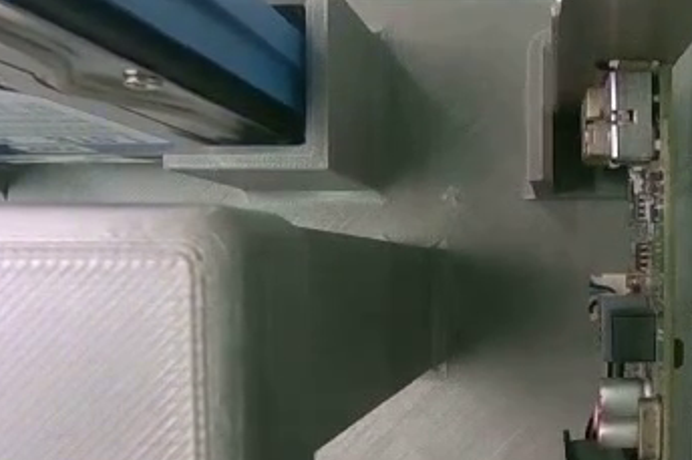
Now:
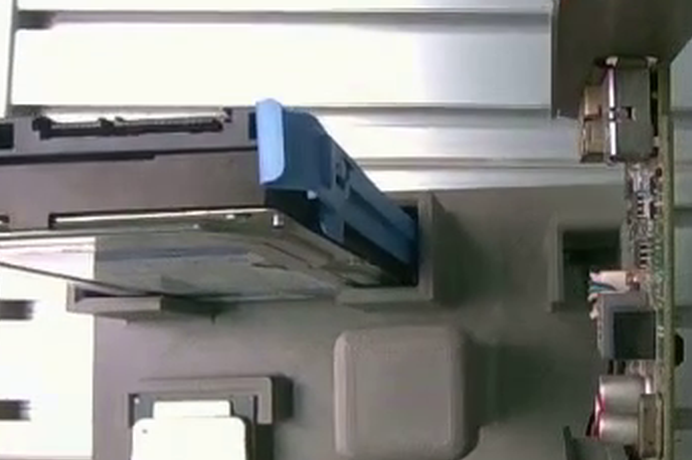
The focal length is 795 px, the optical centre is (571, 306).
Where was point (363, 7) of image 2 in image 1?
out of view
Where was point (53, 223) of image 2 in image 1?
out of view
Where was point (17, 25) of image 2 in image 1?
out of view
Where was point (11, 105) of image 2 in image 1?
out of view
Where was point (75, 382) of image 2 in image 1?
out of view
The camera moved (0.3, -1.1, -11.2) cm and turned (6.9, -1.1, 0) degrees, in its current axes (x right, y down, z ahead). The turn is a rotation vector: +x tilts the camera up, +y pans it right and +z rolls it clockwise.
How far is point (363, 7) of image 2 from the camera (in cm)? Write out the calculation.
Match in image 1: out of view, so can't triangulate
Estimated depth ≈ 32.4 cm
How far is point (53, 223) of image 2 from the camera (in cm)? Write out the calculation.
Match in image 1: out of view, so can't triangulate
Estimated depth ≈ 15.9 cm
